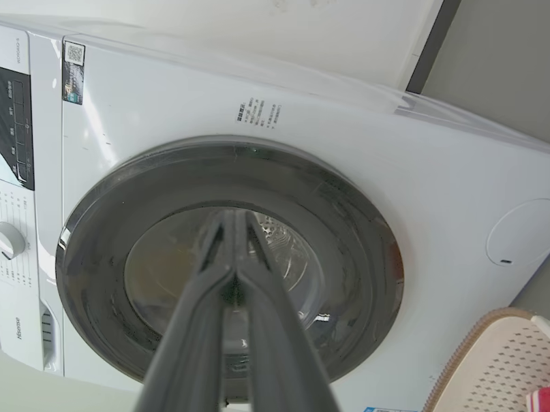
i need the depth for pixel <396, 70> 96.9 cm
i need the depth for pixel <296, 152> 38.4 cm
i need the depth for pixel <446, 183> 46.2 cm
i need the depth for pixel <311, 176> 39.0 cm
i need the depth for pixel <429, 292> 55.1 cm
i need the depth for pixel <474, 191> 47.3 cm
